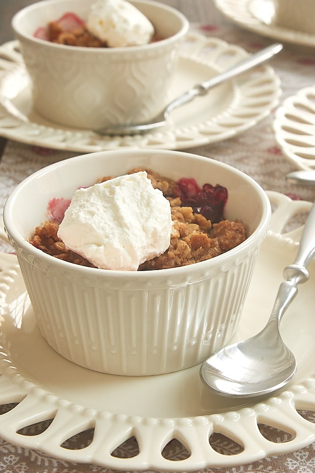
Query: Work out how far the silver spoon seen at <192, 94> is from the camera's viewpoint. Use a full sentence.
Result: From the lens, the silver spoon seen at <192, 94> is about 51.2 cm away.
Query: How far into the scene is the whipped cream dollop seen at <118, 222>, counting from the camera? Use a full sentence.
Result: From the viewpoint of this photo, the whipped cream dollop seen at <118, 222> is 30.7 cm away.
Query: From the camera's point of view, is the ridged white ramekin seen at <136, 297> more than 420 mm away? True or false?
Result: false
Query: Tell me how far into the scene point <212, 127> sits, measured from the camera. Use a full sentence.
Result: From where the picture was taken, point <212, 127> is about 47.6 cm away.
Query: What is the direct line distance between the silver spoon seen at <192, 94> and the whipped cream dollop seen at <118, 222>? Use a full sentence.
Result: The segment joining the silver spoon seen at <192, 94> and the whipped cream dollop seen at <118, 222> has a length of 22.2 cm.
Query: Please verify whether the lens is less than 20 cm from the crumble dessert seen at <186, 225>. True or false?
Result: false
